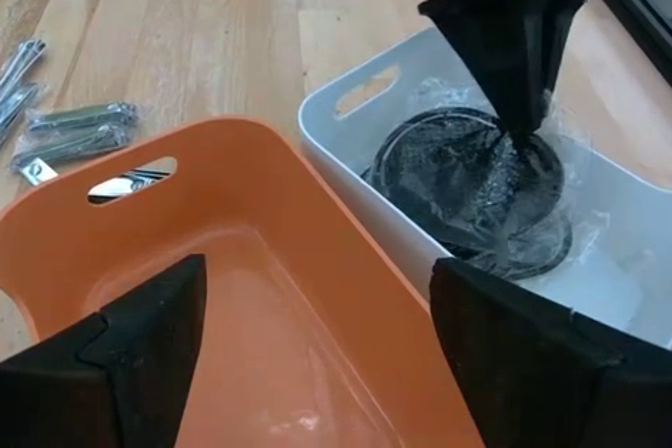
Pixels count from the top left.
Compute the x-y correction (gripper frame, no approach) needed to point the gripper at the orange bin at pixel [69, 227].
The gripper should go 10.9 cm to the left and 4.0 cm down.

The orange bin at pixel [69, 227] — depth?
It's about 22.4 cm away.

